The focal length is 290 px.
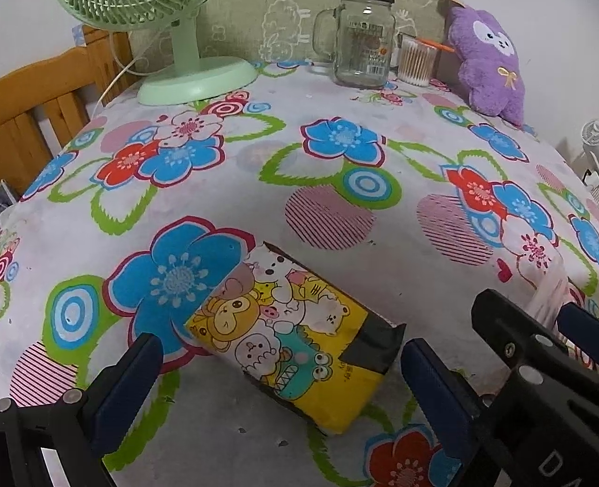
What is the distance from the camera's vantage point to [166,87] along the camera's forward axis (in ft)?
0.958

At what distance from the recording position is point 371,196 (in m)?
0.186

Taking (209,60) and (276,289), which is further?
(209,60)

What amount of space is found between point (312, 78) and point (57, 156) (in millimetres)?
345

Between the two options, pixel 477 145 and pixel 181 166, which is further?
pixel 477 145

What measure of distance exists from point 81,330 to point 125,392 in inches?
2.84

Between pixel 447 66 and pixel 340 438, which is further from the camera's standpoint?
pixel 447 66

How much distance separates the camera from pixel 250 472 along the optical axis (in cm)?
8.3

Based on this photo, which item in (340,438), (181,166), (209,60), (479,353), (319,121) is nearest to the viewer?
(340,438)

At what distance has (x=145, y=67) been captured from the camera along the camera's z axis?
0.397 metres

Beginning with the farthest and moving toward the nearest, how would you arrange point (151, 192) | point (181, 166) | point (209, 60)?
point (209, 60) → point (181, 166) → point (151, 192)

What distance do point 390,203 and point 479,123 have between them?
0.848ft

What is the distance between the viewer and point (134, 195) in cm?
18.2

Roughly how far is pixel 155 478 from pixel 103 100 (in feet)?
1.862

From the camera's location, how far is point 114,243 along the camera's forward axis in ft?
0.499

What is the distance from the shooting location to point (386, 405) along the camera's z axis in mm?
103

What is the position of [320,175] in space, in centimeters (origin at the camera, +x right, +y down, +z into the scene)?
(1.5, -4.8, 20.0)

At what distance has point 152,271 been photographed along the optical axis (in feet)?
0.462

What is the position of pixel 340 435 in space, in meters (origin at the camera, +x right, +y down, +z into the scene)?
(0.017, 0.075, 0.095)

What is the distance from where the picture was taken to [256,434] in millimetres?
94

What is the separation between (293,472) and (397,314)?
86mm

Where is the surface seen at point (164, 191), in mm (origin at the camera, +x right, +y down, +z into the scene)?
(-95, -38, 185)

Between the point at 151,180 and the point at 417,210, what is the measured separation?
19.2cm
